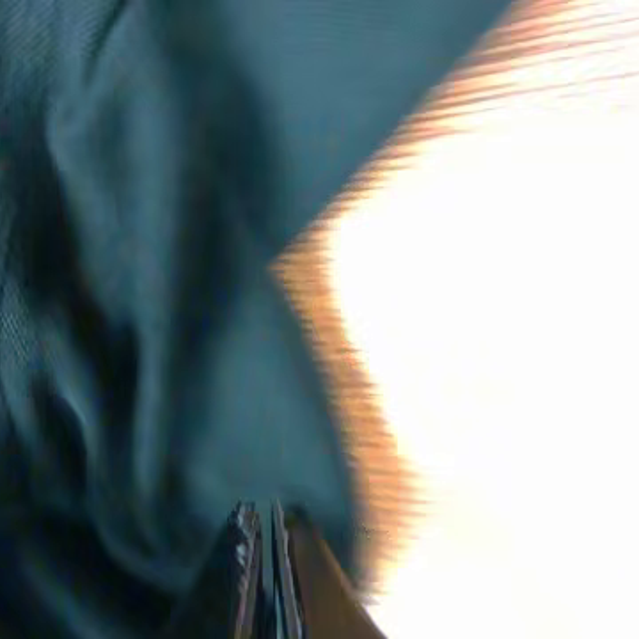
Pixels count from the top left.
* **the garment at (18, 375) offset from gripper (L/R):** 59 millimeters left
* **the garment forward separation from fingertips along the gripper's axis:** 41 millimeters
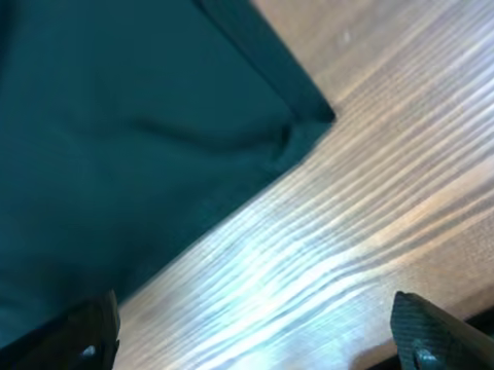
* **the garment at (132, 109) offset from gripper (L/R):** 108 millimeters left
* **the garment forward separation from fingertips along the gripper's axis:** 200 millimeters
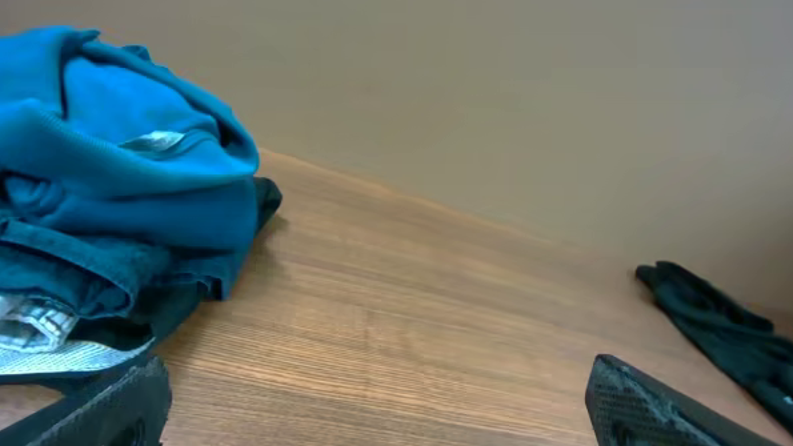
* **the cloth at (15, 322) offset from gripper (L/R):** 183 millimeters left
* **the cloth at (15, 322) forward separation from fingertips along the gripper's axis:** 99 millimeters
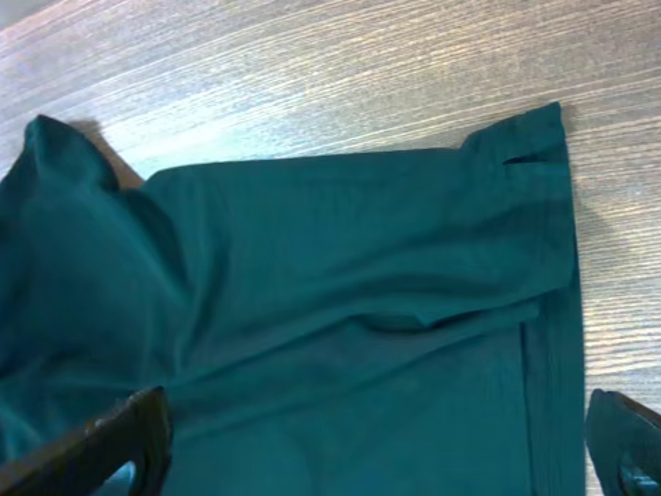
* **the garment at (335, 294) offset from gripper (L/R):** 38 millimeters left
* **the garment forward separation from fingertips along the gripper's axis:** 197 millimeters
